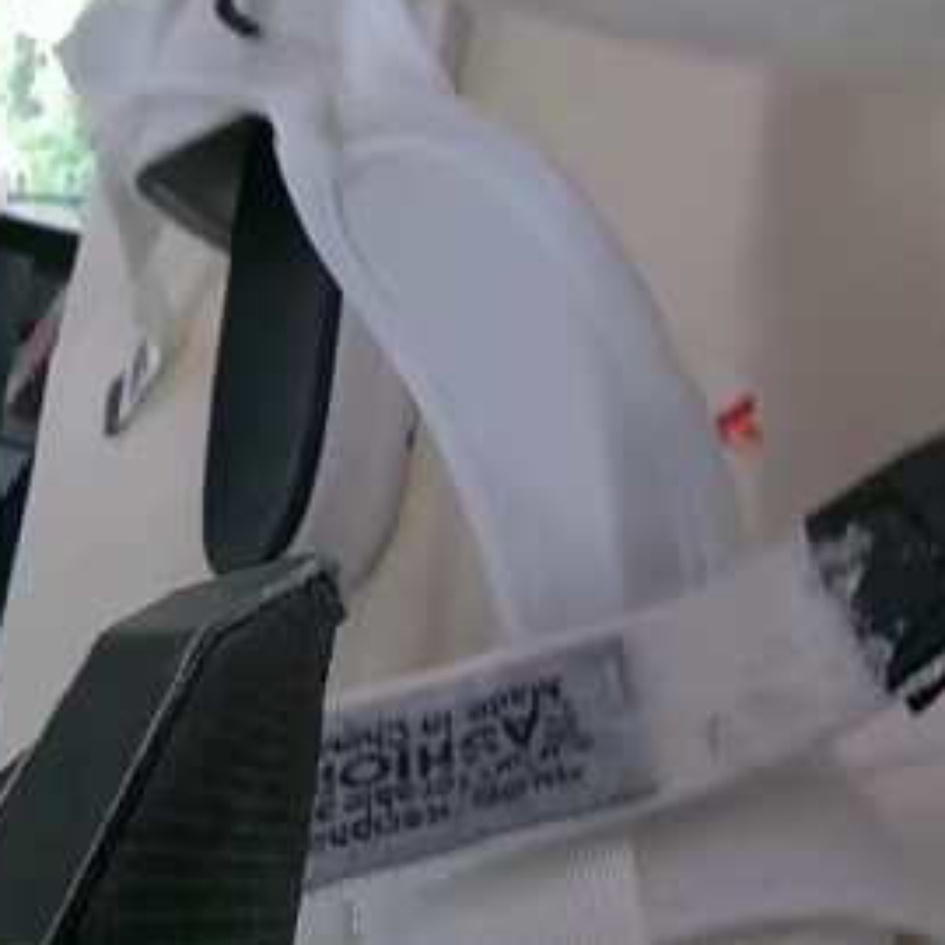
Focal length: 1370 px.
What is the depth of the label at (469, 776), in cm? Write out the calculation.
Real size ≈ 1.3 cm
Edges: (445, 686), (486, 838)
Apparent size = √((486 − 445)² + (838 − 686)²) = 157 px
Depth = focal length × real size ÷ apparent size = 1370 × 1.3 ÷ 157 = 11.3 cm
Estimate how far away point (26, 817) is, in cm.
6.6
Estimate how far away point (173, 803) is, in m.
0.069
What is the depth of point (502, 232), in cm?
13.7
